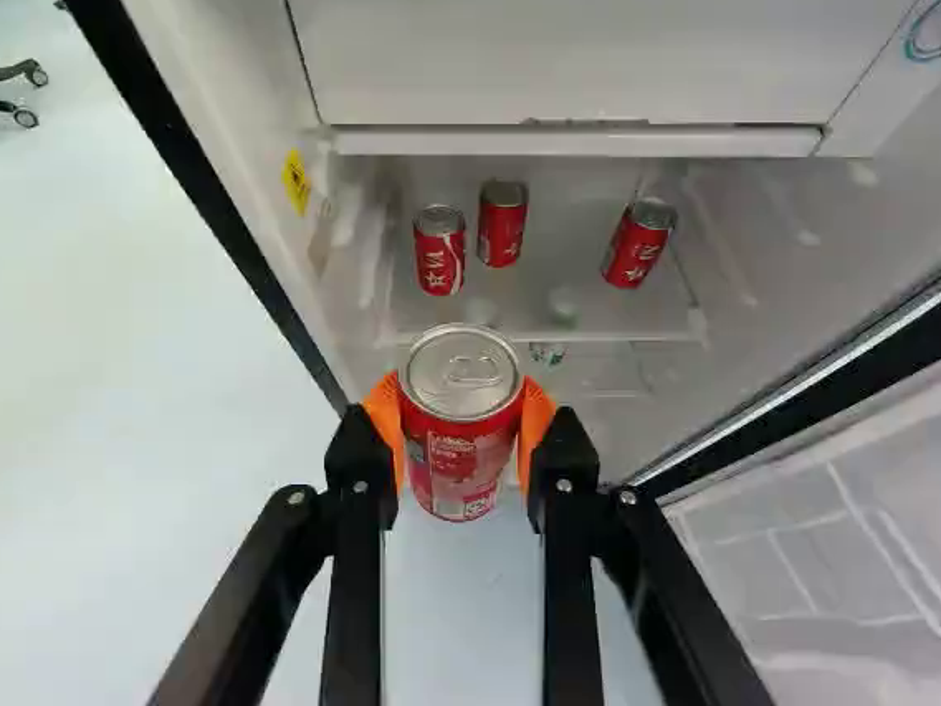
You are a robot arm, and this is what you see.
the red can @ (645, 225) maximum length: 4 inches
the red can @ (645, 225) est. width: 2 inches
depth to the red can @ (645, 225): 17 inches
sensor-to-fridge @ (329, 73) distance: 8 inches
